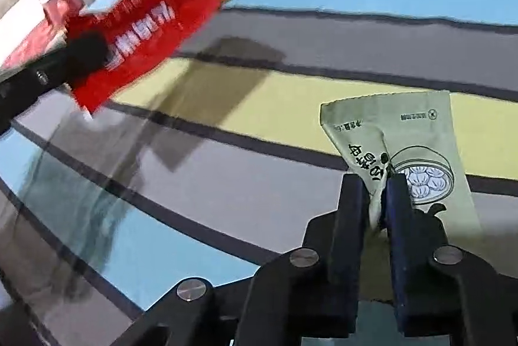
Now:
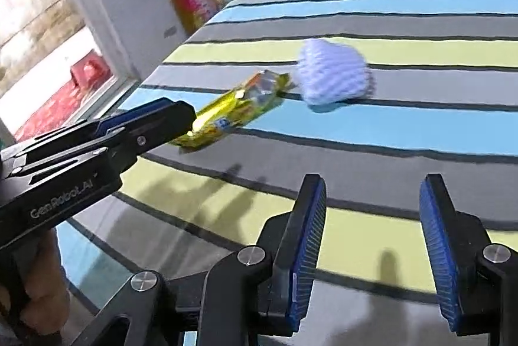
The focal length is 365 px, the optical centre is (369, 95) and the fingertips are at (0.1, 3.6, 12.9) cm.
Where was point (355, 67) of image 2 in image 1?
out of view
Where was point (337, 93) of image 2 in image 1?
out of view
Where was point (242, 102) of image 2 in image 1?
out of view
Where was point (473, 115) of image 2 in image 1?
out of view
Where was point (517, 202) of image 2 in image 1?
out of view
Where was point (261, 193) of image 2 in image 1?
[244, 69]
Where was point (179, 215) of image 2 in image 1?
[143, 105]
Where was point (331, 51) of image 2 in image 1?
out of view
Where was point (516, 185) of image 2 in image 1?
out of view
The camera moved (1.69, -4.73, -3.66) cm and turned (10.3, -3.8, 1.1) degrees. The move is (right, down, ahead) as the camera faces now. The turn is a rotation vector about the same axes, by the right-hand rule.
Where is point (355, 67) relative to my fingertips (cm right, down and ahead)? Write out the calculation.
In image 1: out of view, so can't triangulate
Depth by eye ≈ 30.7 cm
Right of the camera = (x − centre x) × depth ÷ focal length = (355 − 369) × 30.7 ÷ 365 = -1.2 cm
Down from the camera = (y − centre y) × depth ÷ focal length = (67 − 95) × 30.7 ÷ 365 = -2.4 cm
Offset = (right, down, depth) − fingertips = (-1.2, -2.4, 30.7) − (0.1, 3.6, 12.9) = (-1.3, -6.0, 17.8) cm
Would the fingertips close on that exact spot? no
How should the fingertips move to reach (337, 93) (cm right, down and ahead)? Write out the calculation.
In image 1: out of view, so can't triangulate
Depth by eye ≈ 29.7 cm
Right of the camera = (x − centre x) × depth ÷ focal length = (337 − 369) × 29.7 ÷ 365 = -2.6 cm
Down from the camera = (y − centre y) × depth ÷ focal length = (93 − 95) × 29.7 ÷ 365 = -0.2 cm
Offset = (right, down, depth) − fingertips = (-2.6, -0.2, 29.7) − (0.1, 3.6, 12.9) = (-2.7, -3.8, 16.8) cm
Would the fingertips close on that exact spot? no
